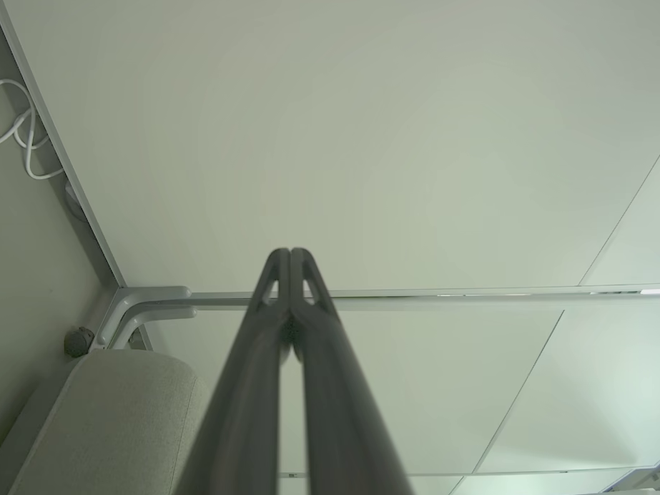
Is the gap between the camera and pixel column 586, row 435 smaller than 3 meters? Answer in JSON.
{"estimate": true}

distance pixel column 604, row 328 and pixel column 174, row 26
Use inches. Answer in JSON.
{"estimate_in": 49.9}

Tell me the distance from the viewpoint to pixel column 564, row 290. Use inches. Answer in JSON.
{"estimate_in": 37.7}

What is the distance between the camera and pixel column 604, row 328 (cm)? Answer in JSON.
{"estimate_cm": 102.0}

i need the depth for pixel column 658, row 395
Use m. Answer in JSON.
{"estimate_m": 1.272}

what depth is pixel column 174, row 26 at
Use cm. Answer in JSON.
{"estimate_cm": 52.1}

